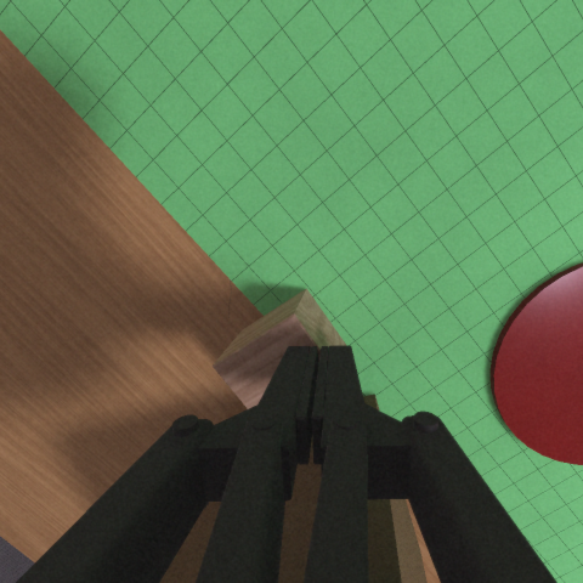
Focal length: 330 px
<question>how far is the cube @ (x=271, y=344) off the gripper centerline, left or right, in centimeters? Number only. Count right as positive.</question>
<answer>-1.5</answer>
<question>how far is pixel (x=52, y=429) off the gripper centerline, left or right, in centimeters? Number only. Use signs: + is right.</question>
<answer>-13.0</answer>
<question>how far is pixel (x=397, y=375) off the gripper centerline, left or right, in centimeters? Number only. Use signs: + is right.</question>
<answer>3.2</answer>
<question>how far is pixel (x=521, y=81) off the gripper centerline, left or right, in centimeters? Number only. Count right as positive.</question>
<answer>6.9</answer>
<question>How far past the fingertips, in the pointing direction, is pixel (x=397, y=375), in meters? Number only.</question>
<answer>0.033</answer>
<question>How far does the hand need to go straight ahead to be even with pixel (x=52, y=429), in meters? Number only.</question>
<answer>0.038</answer>
